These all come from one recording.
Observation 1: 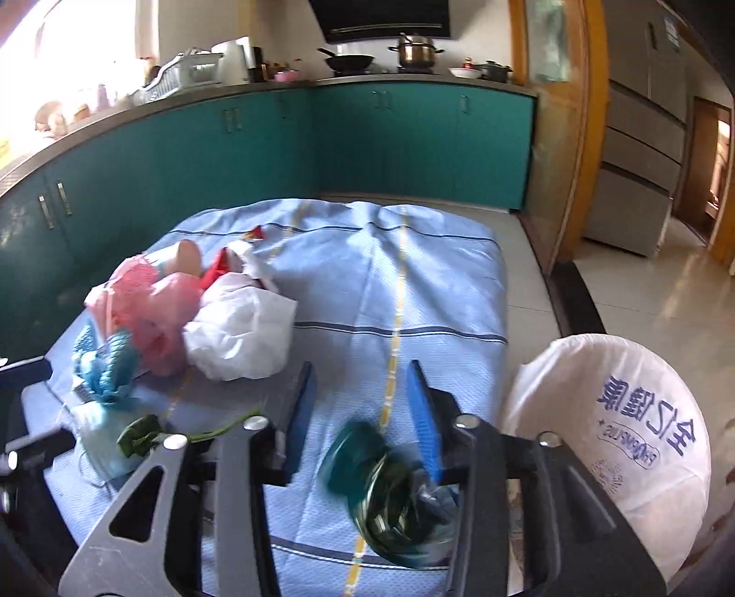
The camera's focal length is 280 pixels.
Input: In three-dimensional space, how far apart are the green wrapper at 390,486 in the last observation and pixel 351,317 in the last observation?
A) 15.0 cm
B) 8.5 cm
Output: A
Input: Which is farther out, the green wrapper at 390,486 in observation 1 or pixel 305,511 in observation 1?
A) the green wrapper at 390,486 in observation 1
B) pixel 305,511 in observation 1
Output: B
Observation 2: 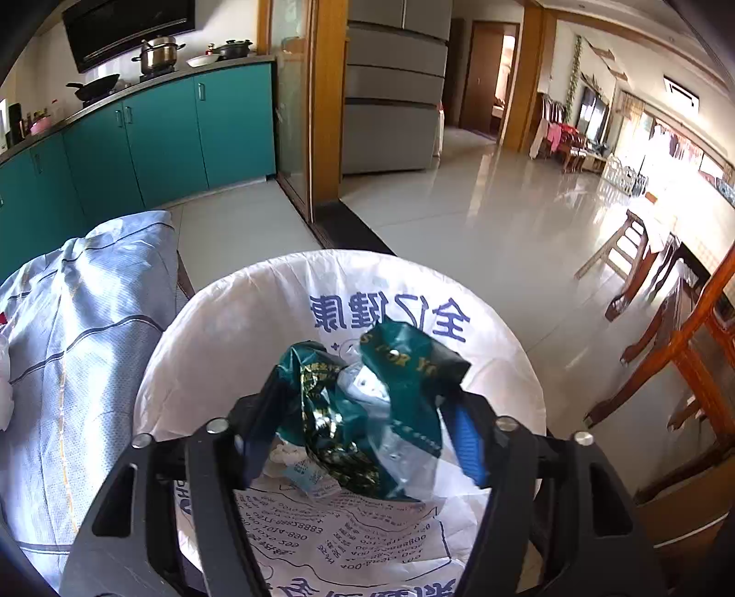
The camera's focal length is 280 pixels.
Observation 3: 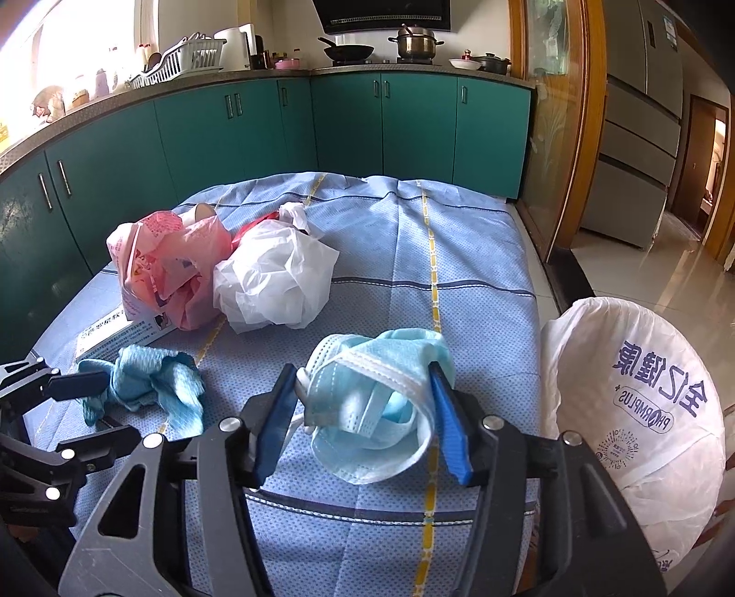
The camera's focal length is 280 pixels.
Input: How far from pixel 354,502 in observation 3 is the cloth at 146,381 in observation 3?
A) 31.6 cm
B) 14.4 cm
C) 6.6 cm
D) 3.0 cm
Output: B
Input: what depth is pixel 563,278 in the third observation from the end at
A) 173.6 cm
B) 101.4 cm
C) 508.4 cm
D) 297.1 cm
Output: B
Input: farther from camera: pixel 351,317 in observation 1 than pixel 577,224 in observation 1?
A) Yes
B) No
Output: B
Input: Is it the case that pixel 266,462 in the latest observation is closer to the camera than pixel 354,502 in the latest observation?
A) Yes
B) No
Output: A
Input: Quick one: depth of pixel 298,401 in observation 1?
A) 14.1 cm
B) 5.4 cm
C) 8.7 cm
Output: C
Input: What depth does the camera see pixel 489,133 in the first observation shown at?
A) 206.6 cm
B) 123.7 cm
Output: B
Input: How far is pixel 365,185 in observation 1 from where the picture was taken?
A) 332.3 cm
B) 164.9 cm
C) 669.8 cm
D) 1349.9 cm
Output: B
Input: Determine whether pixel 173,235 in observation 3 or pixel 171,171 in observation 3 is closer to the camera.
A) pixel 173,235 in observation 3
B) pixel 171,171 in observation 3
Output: A
